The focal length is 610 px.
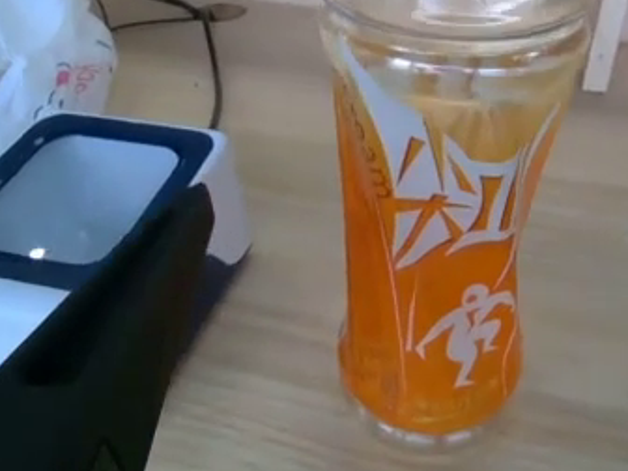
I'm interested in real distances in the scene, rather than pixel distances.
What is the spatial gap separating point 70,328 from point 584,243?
27.4cm

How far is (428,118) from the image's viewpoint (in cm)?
13.1

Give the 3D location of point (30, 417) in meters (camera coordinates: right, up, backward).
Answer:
(-0.032, -0.021, -0.077)

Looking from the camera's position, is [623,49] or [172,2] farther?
[172,2]

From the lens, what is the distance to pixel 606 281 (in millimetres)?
281

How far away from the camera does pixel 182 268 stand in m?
0.11

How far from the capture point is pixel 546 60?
123mm

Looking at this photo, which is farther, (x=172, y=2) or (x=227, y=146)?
(x=172, y=2)

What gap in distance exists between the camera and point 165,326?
10.3 centimetres

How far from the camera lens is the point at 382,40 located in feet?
0.41

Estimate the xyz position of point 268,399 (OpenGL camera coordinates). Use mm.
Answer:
(-17, -66, -256)

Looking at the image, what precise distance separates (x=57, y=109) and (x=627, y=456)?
1.137ft

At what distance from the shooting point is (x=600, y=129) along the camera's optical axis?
1.235 ft

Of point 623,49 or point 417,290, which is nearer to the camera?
point 417,290

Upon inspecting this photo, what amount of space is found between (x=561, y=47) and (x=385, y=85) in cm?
3.8

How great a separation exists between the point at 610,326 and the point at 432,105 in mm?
185

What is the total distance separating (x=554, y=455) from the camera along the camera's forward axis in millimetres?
221

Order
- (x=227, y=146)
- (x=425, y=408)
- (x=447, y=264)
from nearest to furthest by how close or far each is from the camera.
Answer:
(x=447, y=264) < (x=425, y=408) < (x=227, y=146)

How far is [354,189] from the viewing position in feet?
0.53

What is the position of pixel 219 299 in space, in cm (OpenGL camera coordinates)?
(-4.3, -3.0, -30.0)

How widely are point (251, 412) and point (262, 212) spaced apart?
127 mm

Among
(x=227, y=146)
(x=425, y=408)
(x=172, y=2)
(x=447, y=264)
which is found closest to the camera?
(x=447, y=264)

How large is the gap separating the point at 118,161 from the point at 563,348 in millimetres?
209
